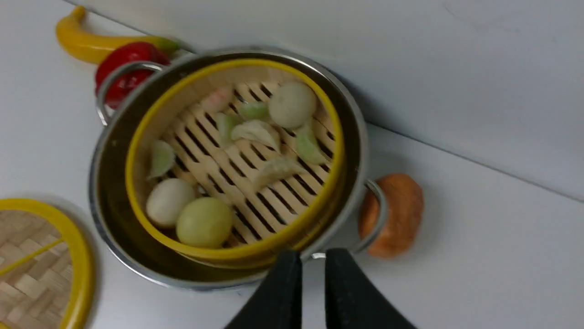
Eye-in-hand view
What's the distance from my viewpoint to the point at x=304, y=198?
About 0.413 m from the camera.
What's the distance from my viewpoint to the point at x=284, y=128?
About 0.444 m from the camera.
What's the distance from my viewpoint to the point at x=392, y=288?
About 0.426 m from the camera.
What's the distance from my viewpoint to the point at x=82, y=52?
About 0.519 m from the camera.
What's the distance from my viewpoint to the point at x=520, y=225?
About 0.447 m from the camera.
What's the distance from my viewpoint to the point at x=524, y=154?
About 0.442 m from the camera.
